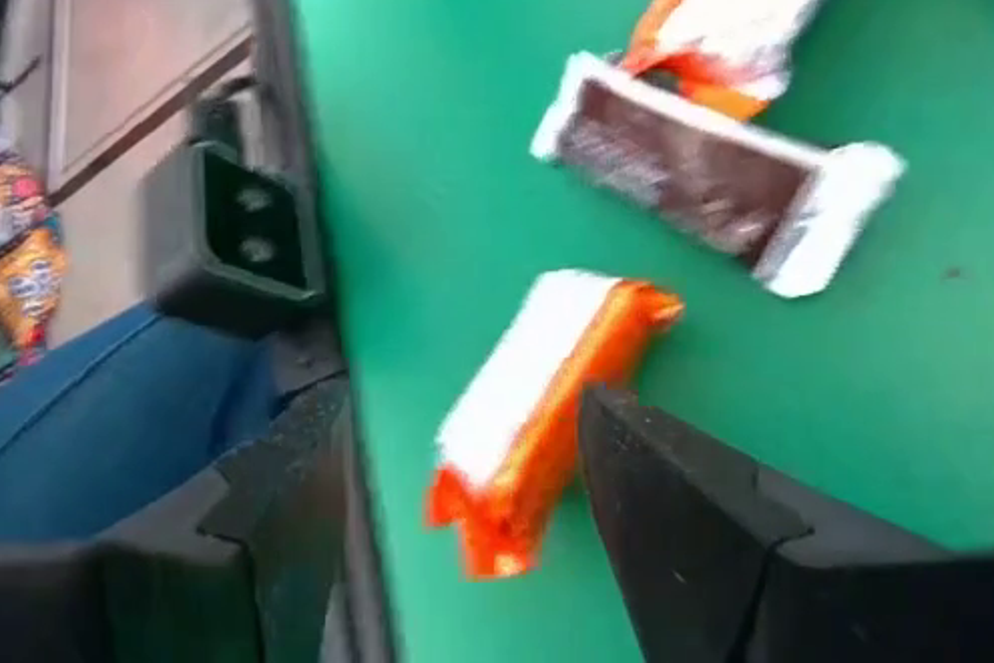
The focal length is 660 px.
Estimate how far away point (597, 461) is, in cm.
10.0
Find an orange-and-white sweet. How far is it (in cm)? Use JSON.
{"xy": [545, 412], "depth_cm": 13.0}
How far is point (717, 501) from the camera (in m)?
0.069
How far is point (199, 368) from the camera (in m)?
0.470
